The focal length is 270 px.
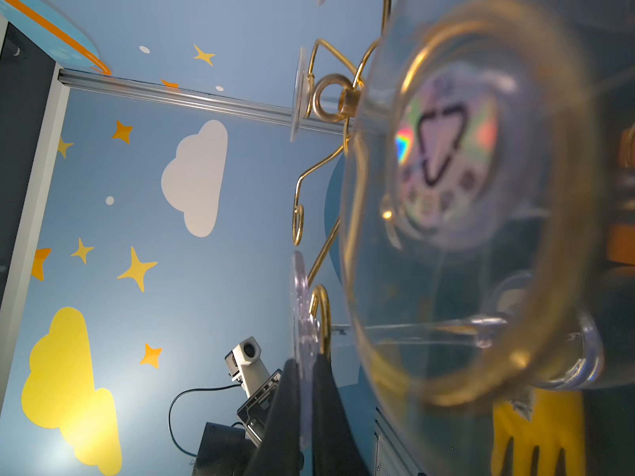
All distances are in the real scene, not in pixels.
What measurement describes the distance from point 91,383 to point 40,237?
1.215 feet

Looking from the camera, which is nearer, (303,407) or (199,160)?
(303,407)

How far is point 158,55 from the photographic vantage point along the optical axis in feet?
1.796

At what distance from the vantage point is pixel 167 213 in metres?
0.699

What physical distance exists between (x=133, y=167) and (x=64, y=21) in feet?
1.010

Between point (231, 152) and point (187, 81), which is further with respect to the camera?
point (231, 152)

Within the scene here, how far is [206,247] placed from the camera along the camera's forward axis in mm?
718

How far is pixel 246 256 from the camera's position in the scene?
2.426 feet

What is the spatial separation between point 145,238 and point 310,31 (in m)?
0.611

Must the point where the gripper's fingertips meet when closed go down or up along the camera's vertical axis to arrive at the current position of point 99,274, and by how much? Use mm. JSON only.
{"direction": "down", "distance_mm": 43}

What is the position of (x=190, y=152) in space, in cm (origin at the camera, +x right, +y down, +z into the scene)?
(-35.8, -22.6, 71.6)

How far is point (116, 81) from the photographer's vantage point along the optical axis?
648 millimetres

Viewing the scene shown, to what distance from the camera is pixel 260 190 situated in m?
0.753

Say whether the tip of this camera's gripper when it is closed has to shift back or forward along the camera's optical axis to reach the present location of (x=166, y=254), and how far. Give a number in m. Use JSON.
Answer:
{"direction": "forward", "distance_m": 0.598}

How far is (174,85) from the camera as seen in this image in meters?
0.654

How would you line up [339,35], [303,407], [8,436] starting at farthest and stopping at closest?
1. [8,436]
2. [339,35]
3. [303,407]

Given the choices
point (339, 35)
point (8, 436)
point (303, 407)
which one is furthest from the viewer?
point (8, 436)

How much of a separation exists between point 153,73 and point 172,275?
1.564ft

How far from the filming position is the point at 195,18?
0.450 m

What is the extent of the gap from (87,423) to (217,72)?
33.96 inches

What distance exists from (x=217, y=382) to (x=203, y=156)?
57.6 centimetres

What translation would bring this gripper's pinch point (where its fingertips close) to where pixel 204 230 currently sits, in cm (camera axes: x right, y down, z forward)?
(-30.9, -6.6, 62.0)

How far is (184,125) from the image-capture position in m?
0.714

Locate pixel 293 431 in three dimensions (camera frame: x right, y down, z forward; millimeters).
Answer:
(-6, 43, 66)

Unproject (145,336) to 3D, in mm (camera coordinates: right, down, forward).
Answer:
(-451, 238, 681)

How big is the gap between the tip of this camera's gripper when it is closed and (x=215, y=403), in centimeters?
76.0

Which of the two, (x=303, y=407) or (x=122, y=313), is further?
(x=122, y=313)
